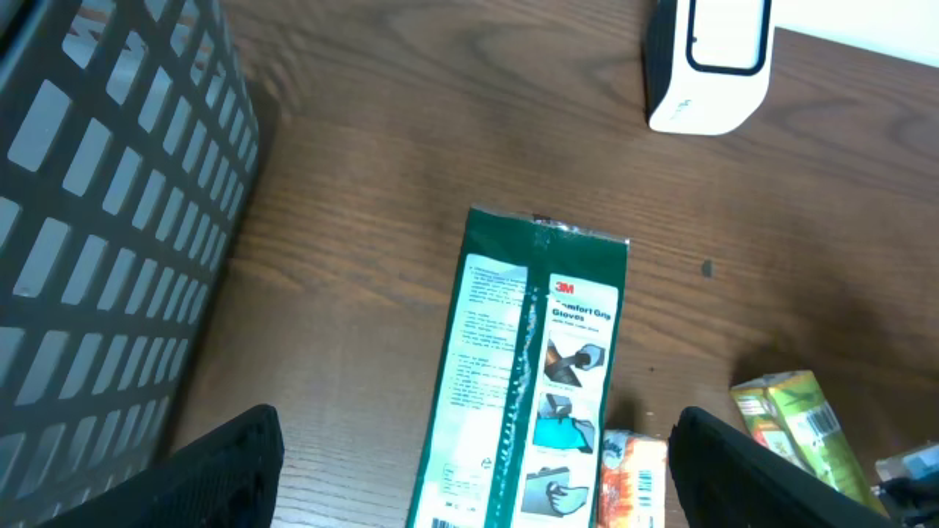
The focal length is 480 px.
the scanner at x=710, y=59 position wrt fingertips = right by 19 cm / up by 5 cm / forward by 35 cm
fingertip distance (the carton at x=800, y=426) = 35 cm
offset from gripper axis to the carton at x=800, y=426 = right by 24 cm / down by 18 cm
